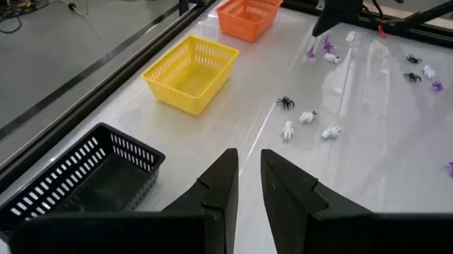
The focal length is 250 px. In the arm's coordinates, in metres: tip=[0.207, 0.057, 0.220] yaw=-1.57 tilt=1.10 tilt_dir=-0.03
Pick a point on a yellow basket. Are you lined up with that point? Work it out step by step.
Yellow basket: at (188, 75)
Going straight down, the gripper lands: below the image
Offset right in the image ≈ -0.078 m
Offset up in the image ≈ 0.340 m
Image right, in the arm's axes = (cos(yaw), sin(yaw)) = (cos(-1.57), sin(-1.57)) = (0.001, -1.000)
Image up, in the arm's axes = (-sin(yaw), cos(yaw)) = (1.000, 0.001)
Move = offset right · image right + offset up · image up = -0.078 · (0.001, -1.000) + 0.340 · (1.000, 0.001) = (0.340, 0.078) m
New position = tip + move = (0.207, 0.057) + (0.340, 0.078) = (0.547, 0.135) m
Length of the move = √(0.340² + 0.078²) = 0.349 m
Lined up (within 0.02 m)? 0.349 ≥ 0.02, so no
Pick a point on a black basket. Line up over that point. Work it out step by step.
Black basket: at (99, 179)
Going straight down, the gripper lands: below the image
Offset right in the image ≈ -0.174 m
Offset up in the image ≈ 0.109 m
Image right, in the arm's axes = (cos(yaw), sin(yaw)) = (cos(-1.57), sin(-1.57)) = (0.001, -1.000)
Image up, in the arm's axes = (-sin(yaw), cos(yaw)) = (1.000, 0.001)
Move = offset right · image right + offset up · image up = -0.174 · (0.001, -1.000) + 0.109 · (1.000, 0.001) = (0.109, 0.174) m
New position = tip + move = (0.207, 0.057) + (0.109, 0.174) = (0.316, 0.231) m
Length of the move = √(0.109² + 0.174²) = 0.205 m
Lined up before moving (within 0.02 m)? 0.205 ≥ 0.02, so no
